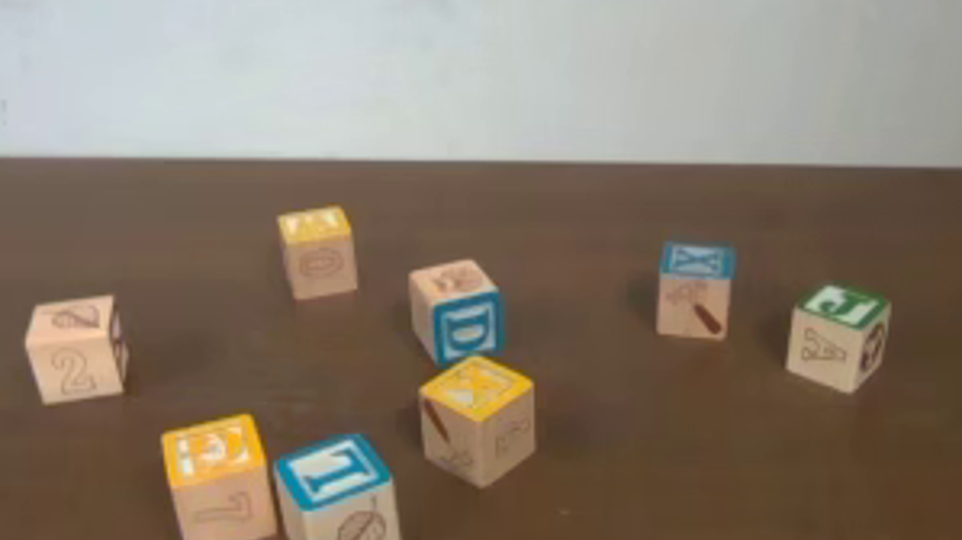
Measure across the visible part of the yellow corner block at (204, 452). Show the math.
True span ≈ 3.0 cm
Edge pixels: (164, 462), (258, 439)
Span in the image = √((258 - 164)² + (462 - 439)²) = 97 px
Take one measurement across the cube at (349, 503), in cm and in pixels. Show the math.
True span ≈ 3.6 cm
Edge pixels: (283, 525), (393, 489)
Span in the image = √((393 - 283)² + (525 - 489)²) = 116 px
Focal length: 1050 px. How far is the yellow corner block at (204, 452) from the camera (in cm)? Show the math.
Distance = focal length × true span / span in the image = 1050 × 3.0 / 97 = 32.5 cm
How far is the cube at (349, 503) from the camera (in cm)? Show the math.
Distance = focal length × true span / span in the image = 1050 × 3.6 / 116 = 32.6 cm
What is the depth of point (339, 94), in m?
0.608
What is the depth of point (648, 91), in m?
0.602
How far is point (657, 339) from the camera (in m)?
0.457
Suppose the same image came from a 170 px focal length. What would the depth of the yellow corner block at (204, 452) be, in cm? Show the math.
Distance = focal length × true span / span in the image = 170 × 3.0 / 97 = 5.3 cm
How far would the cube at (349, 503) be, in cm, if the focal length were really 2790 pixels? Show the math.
Distance = focal length × true span / span in the image = 2790 × 3.6 / 116 = 86.6 cm
